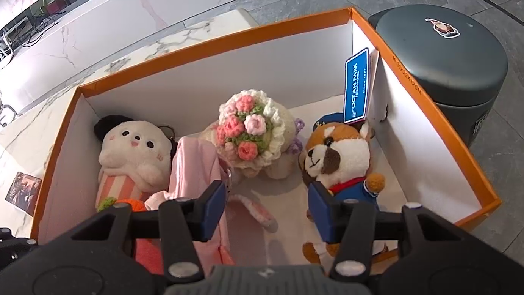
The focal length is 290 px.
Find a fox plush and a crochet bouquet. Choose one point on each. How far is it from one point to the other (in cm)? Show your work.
Fox plush: pixel (334, 158), depth ≈ 20.4 cm
Crochet bouquet: pixel (254, 132), depth ≈ 21.1 cm
Gap across the image ≈ 6.2 cm
Depth gap = 21.1 − 20.4 = 0.7 cm
Straight-line distance = √(gap across the image² + depth gap²) = √(6.2² + 0.7²) = 6.2 cm
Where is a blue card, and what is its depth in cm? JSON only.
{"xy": [358, 65], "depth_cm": 22.3}
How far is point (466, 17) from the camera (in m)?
0.406
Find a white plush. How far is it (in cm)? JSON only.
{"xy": [126, 154], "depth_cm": 23.3}
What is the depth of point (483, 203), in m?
0.116
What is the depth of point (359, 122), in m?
0.222
